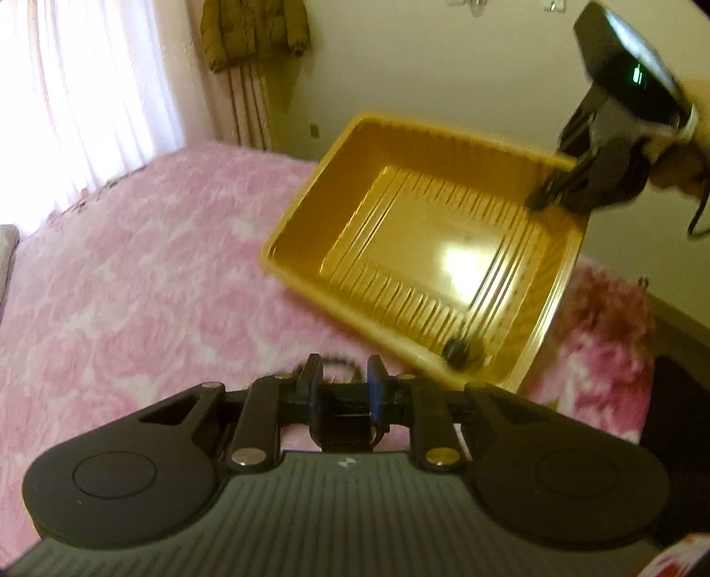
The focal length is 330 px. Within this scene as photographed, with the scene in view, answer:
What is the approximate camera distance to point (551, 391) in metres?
0.21

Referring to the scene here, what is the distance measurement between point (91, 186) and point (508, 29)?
1.97 m

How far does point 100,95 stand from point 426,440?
1.87 m

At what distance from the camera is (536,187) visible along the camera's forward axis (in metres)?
0.26

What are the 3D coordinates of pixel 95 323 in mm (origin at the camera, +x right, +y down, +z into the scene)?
(-352, 60, 363)

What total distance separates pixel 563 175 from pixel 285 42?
5.777ft

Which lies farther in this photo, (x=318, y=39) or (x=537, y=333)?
(x=318, y=39)

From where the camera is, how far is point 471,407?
0.08 meters

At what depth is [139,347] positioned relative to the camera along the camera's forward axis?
0.32 m

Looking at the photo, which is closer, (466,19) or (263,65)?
(466,19)

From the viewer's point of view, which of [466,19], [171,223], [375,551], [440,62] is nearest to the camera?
[375,551]

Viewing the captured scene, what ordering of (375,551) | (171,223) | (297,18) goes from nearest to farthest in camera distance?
(375,551) < (171,223) < (297,18)

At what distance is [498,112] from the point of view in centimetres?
103.6

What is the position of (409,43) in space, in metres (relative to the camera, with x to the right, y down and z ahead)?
(0.265, -0.999, 1.110)

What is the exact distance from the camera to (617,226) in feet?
2.94

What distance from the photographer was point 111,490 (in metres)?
0.04

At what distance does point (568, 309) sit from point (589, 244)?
3.471 feet

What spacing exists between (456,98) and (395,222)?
110.0 centimetres

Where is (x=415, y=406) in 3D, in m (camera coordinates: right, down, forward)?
(0.018, 0.033, 0.082)

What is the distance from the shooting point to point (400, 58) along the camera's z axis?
1.19m

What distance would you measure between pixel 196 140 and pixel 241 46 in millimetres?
585

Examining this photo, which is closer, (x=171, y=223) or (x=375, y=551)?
(x=375, y=551)

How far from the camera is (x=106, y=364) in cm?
29.9
